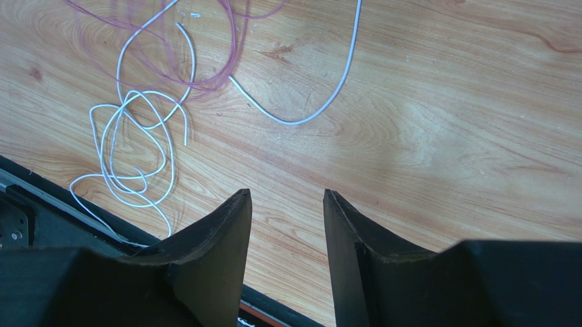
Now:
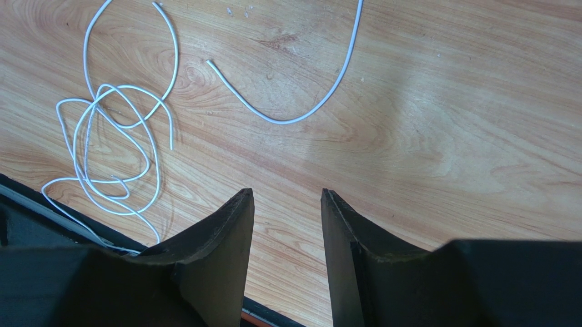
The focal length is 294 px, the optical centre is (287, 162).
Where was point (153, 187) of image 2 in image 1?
[167, 182]
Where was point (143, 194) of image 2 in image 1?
[159, 189]
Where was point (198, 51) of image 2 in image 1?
[211, 62]
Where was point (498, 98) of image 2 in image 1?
[459, 95]
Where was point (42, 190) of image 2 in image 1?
[70, 187]
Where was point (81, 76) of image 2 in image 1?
[113, 86]
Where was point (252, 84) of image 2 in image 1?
[255, 88]
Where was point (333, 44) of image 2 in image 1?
[322, 54]
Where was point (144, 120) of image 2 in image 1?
[163, 121]
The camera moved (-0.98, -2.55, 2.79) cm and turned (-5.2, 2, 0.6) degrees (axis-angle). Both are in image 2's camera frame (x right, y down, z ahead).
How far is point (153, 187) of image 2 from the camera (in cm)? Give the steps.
Same point in image 1: (167, 182)
Lens distortion: small
Corrected for the turn = (167, 182) rotated by (5.2, -2, -0.6) degrees = (155, 157)
Shift in y = 157 - 187 = -30 px
Pixels from centre = 157 - 162 = -5 px
Depth = (focal length * move down - pixels from centre * move ahead) / shift = (294 * (-2.55) - (-5) * 2.79) / (-30) = (-749.7 - (-13.95)) / (-30) = -735.75 / (-30) = 24.5 cm
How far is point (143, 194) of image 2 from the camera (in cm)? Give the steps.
Same point in image 1: (159, 189)
Lens distortion: small
Corrected for the turn = (159, 189) rotated by (5.2, -2, -0.6) degrees = (147, 164)
Shift in y = 164 - 194 = -30 px
Pixels from centre = 164 - 162 = 2 px
Depth = (focal length * move down - pixels from centre * move ahead) / shift = (294 * (-2.55) - 2 * 2.79) / (-30) = (-749.7 - 5.58) / (-30) = -755.28 / (-30) = 25.2 cm
